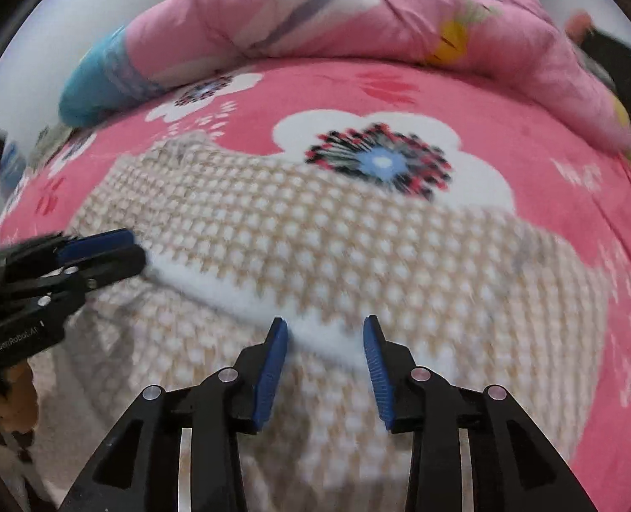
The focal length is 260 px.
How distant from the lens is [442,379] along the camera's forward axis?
0.07m

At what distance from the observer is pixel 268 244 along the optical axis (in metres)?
0.13

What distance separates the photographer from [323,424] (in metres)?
0.09

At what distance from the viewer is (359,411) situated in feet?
0.30

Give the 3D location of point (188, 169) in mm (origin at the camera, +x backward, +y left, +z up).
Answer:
(-179, 100, 68)

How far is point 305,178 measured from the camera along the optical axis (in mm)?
151

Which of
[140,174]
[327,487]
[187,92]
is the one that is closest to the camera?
[327,487]

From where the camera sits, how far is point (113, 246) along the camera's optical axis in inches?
5.01

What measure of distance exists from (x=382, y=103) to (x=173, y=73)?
18.99 inches

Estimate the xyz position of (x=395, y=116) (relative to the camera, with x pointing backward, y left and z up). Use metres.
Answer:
(-0.260, -0.090, 0.164)

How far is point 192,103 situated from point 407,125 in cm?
36.5

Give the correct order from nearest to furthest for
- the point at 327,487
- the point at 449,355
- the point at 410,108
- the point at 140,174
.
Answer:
the point at 327,487
the point at 449,355
the point at 140,174
the point at 410,108

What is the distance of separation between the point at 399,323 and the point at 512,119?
0.38 m

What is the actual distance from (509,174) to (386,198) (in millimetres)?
171

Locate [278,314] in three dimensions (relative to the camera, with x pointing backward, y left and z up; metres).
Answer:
(-0.115, 0.017, -0.027)

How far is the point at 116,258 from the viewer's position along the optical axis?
0.350ft

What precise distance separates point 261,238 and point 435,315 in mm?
94

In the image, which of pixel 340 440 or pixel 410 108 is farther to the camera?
pixel 410 108

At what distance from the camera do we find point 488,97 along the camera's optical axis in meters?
0.30

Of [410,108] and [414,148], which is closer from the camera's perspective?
[414,148]

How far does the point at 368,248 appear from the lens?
0.13m

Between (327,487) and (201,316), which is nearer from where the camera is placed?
(327,487)

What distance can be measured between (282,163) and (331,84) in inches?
10.07
